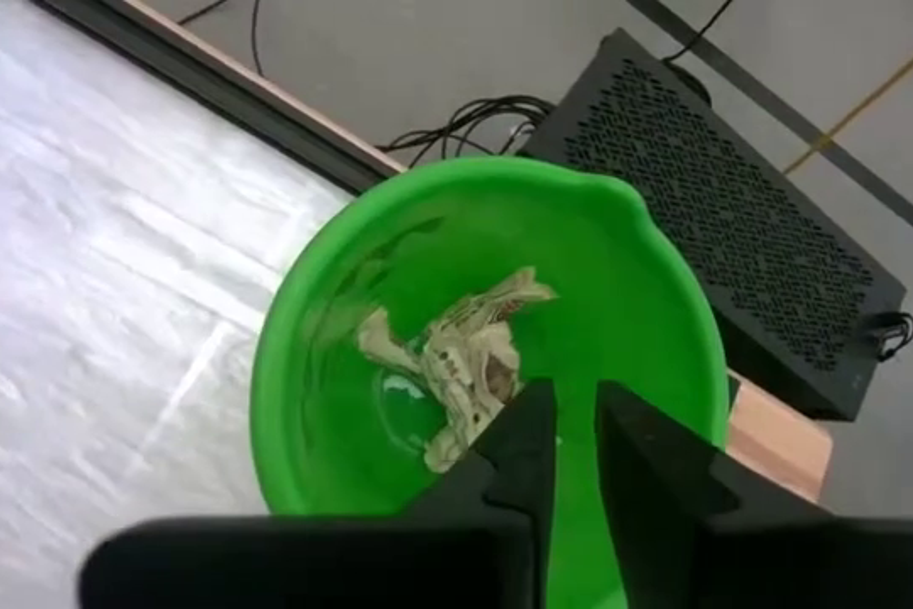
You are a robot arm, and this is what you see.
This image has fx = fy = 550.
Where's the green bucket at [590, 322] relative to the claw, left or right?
right
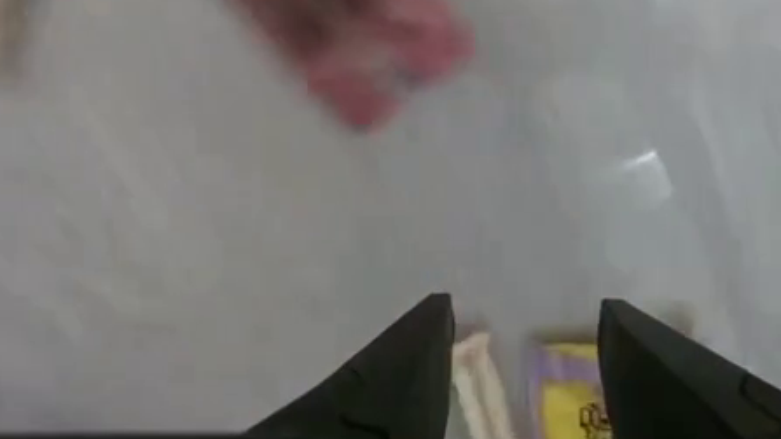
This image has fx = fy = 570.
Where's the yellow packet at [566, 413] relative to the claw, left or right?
right
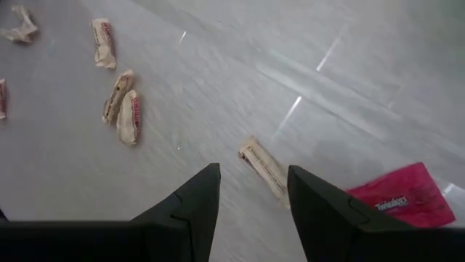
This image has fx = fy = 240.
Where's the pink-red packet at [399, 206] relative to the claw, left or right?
right
